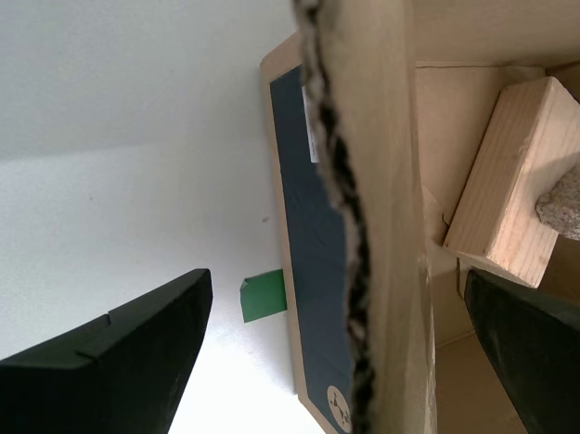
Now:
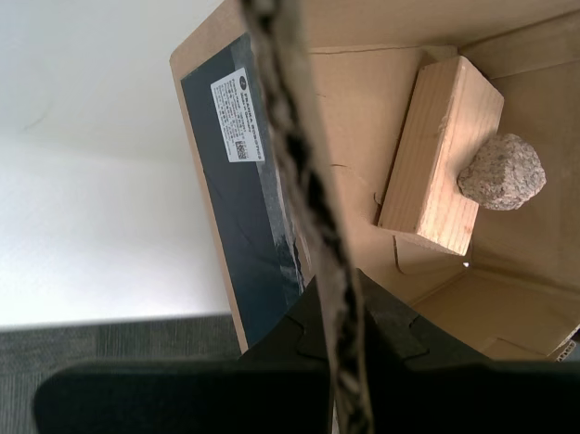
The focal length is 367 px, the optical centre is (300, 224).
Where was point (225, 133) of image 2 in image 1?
[306, 134]
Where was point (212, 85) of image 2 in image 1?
[300, 88]
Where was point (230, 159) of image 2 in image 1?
[313, 160]
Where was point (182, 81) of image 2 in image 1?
[271, 83]
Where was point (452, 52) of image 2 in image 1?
[540, 73]
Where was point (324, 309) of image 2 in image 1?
on the gripper
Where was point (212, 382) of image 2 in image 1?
on the gripper
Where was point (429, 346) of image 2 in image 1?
on the gripper
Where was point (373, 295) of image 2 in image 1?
on the gripper
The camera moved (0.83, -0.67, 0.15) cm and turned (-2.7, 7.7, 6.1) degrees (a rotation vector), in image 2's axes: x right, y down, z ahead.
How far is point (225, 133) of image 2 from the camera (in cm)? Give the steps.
Match in image 1: (306, 134)
Lens distortion: small
With the camera's turn undone = (306, 134) rotated by (2.7, -7.7, -6.1) degrees = (246, 117)
Shift in x = 246 - 225 = 21 px
Pixels from centre = 246 - 300 = -54 px
Depth = (focal length * move right - pixels from centre * move ahead) / shift = (367 * 0.83 - (-54) * 0.15) / 21 = (304.61 - (-8.1)) / 21 = 312.71 / 21 = 14.9 cm
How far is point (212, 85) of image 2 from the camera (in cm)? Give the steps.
Match in image 1: (300, 88)
Lens distortion: small
With the camera's turn undone = (300, 88) rotated by (2.7, -7.7, -6.1) degrees = (234, 70)
Shift in x = 234 - 212 = 22 px
Pixels from centre = 234 - 300 = -66 px
Depth = (focal length * move right - pixels from centre * move ahead) / shift = (367 * 0.83 - (-66) * 0.15) / 22 = (304.61 - (-9.9)) / 22 = 314.51 / 22 = 14.3 cm
